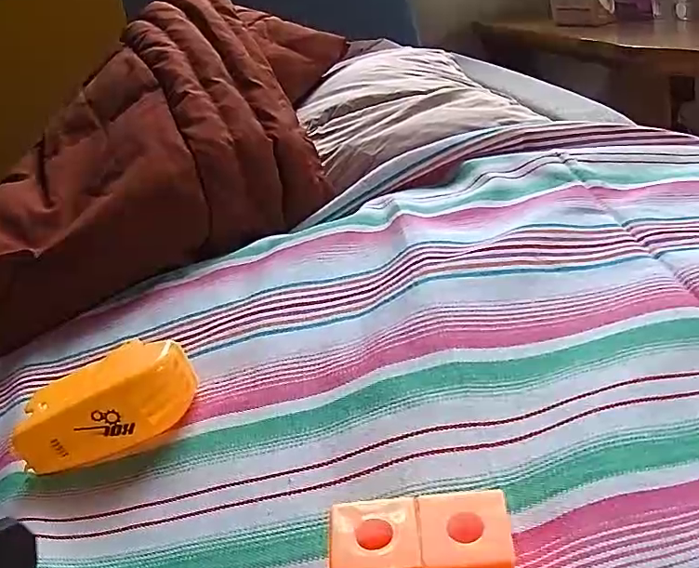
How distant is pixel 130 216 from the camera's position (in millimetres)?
293

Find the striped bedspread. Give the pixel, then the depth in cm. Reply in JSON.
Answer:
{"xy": [672, 385], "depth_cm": 15.5}

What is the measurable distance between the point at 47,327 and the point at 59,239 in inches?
1.94

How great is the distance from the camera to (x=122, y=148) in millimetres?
322

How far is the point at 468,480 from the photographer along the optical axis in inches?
5.62

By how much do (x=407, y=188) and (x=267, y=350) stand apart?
16.2 cm

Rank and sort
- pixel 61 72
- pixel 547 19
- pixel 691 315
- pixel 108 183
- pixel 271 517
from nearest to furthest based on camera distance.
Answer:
pixel 271 517
pixel 691 315
pixel 108 183
pixel 61 72
pixel 547 19

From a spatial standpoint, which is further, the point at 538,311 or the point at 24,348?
the point at 24,348

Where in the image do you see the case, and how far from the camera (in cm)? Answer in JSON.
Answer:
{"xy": [105, 413], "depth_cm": 17.9}

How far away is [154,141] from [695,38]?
0.783 meters

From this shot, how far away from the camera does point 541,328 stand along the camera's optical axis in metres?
0.191

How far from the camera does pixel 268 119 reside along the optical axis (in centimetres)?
35.9

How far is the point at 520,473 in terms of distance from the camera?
5.53 inches

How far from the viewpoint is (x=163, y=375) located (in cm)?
18.7

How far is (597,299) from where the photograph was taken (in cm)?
20.0

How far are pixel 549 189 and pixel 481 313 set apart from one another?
0.388ft

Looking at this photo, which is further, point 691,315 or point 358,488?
point 691,315

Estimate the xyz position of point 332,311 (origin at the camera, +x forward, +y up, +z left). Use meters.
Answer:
(0.229, -0.011, 0.007)

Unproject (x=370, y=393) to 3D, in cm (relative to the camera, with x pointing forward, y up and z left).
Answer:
(17.9, -3.5, -0.7)
